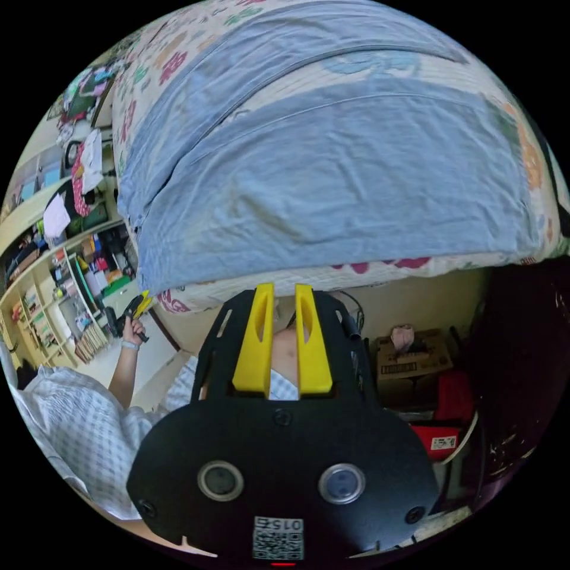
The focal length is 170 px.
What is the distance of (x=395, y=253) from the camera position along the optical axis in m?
0.12

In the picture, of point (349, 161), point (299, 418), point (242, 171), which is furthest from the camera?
point (242, 171)

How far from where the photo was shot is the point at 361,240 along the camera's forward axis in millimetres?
126

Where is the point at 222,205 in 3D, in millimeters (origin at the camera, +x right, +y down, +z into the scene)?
(-68, -93, 166)

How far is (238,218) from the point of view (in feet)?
0.54

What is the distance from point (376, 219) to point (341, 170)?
4.6 centimetres

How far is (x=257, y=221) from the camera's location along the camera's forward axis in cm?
15.7

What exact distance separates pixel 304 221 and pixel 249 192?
6.1 cm

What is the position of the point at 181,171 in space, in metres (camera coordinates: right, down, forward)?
(-0.129, -0.149, 0.157)

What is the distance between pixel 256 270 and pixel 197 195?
0.406 feet

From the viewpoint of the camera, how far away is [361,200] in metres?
0.11

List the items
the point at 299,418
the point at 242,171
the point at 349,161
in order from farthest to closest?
the point at 242,171, the point at 349,161, the point at 299,418

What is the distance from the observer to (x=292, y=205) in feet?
0.44

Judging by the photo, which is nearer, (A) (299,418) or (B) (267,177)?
(A) (299,418)

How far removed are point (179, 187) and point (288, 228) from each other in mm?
171

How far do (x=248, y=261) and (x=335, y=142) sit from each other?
0.14m

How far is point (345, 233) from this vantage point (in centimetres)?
12.8

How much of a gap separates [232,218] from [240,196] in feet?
0.09

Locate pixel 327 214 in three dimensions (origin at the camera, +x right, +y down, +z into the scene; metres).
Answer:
(0.036, -0.060, 0.126)

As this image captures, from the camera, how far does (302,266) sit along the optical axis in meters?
0.16

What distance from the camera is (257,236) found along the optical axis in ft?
0.55

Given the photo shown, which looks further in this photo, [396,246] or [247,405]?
[396,246]

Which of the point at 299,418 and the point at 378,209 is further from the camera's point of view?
the point at 378,209
